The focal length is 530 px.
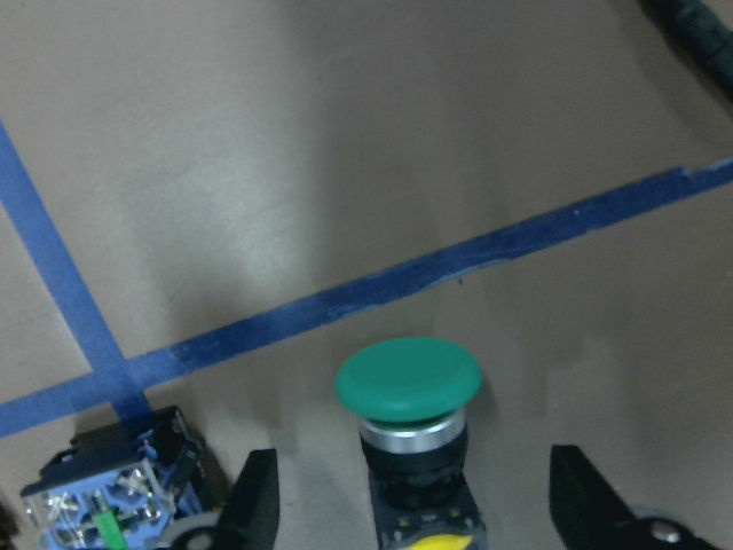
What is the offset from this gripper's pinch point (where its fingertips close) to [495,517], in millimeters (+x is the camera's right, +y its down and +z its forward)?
(30, 24, 20)

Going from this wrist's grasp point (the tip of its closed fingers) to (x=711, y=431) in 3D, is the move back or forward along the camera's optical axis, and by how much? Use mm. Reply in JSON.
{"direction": "forward", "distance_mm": 19}

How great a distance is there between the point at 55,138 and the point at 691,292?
7.45 inches

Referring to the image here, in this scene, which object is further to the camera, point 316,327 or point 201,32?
point 316,327

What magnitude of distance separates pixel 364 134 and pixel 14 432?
0.447 feet

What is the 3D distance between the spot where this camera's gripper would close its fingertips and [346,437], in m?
0.022

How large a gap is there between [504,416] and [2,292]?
6.02 inches

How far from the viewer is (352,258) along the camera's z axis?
0.504 ft

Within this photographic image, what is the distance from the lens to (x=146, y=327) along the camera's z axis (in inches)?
6.03

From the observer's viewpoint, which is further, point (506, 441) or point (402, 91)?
point (506, 441)

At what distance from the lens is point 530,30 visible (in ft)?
0.466

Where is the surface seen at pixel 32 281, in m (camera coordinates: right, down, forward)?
(-0.093, 0.001, 0.147)

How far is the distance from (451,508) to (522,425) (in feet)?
0.140

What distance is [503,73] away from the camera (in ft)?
0.474

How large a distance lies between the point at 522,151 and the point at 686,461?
0.402 ft

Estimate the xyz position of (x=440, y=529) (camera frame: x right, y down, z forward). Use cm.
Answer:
(1.8, 6.6, 13.8)

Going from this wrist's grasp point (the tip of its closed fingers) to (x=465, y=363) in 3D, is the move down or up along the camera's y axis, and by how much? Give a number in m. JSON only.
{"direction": "up", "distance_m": 0.035}

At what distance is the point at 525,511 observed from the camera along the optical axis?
0.181 m

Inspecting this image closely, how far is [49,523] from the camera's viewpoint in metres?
0.137

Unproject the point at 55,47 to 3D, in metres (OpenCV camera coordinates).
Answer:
(-0.079, -0.058, 0.133)

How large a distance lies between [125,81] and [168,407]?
0.092m

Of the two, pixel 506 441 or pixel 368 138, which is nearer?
pixel 368 138

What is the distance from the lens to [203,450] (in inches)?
6.47

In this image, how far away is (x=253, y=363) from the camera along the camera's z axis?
0.159m

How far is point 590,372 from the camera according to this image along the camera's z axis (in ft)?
0.557
